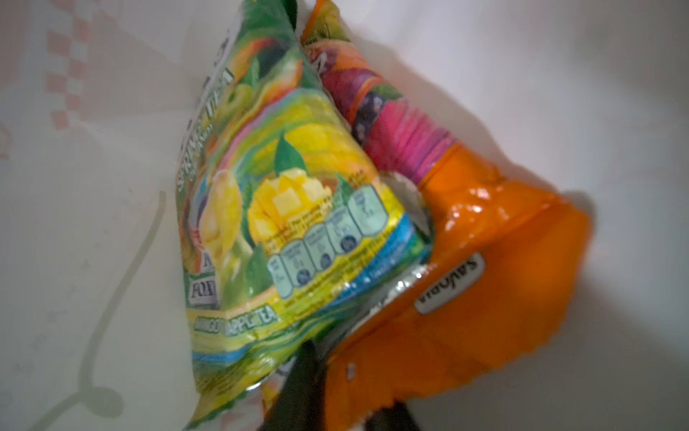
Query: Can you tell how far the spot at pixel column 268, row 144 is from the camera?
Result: 8.4 centimeters
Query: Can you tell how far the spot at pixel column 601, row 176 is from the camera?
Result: 6.5 centimeters
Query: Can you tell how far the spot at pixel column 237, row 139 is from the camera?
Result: 9.3 centimeters
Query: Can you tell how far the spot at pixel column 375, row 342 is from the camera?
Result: 8.4 centimeters
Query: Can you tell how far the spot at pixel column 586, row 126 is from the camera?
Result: 6.8 centimeters
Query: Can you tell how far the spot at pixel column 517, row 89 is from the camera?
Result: 7.8 centimeters
